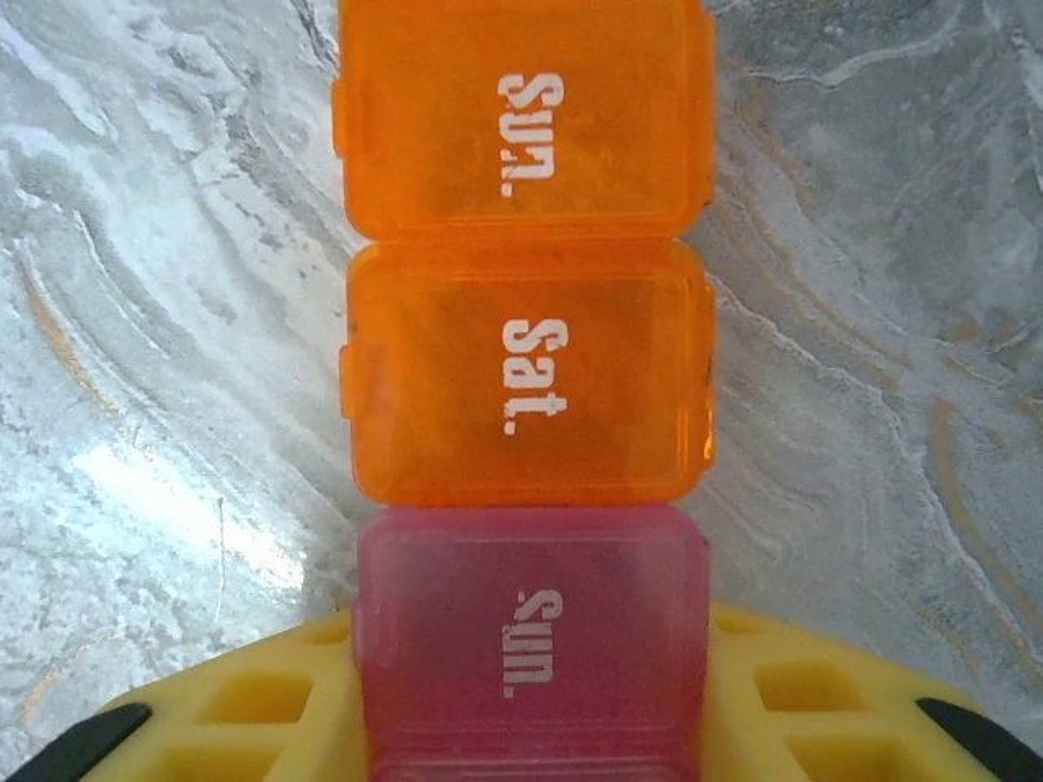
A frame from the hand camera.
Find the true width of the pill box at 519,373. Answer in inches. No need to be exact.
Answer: The pill box at 519,373: about 1 inch.
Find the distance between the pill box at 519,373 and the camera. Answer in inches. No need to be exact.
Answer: Maybe 3 inches.
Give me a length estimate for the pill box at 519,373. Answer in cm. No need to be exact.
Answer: Roughly 4 centimeters at its longest.
